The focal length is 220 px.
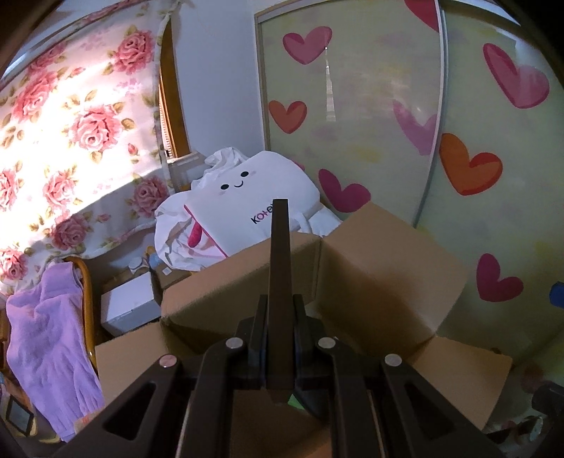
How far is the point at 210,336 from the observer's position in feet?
1.127

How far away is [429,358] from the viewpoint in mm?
186

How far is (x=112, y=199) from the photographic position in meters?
0.651

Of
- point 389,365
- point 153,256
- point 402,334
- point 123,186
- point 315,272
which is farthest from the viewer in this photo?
point 153,256

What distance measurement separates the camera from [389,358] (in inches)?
2.52

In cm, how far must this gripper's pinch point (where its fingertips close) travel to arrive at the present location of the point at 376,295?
23.0

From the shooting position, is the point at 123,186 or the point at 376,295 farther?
the point at 123,186

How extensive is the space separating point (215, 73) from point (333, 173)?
65.8 cm

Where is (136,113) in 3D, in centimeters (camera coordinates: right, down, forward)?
(-51.3, -47.5, 55.5)

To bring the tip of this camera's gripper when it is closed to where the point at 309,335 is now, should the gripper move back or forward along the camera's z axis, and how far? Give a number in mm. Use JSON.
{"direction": "back", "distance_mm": 49}

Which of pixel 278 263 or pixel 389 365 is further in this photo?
pixel 278 263

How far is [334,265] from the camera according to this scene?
0.364 m

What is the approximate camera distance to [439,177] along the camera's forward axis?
1.552 ft

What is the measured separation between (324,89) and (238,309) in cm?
72.5

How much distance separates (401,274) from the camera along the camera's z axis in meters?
0.281

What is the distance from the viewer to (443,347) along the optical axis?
0.614ft

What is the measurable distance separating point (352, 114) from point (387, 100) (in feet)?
0.467

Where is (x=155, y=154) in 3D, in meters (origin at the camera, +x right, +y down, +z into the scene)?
(-0.474, -0.344, 0.689)

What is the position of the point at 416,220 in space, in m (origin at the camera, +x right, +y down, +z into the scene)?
(0.441, -0.076, 0.587)

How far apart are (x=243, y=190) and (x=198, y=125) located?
1.388 feet

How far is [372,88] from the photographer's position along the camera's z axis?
18.27 inches

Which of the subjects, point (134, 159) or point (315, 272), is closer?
point (315, 272)

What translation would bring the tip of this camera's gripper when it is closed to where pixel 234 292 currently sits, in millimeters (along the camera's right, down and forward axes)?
(-66, 40, 189)

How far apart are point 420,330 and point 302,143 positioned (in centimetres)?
80.6

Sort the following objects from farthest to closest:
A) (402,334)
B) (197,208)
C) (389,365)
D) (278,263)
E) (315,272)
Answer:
(197,208) > (315,272) > (402,334) > (278,263) > (389,365)

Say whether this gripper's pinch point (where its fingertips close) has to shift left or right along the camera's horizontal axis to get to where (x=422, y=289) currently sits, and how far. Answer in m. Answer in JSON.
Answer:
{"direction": "right", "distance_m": 0.207}

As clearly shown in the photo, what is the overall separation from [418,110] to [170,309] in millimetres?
702
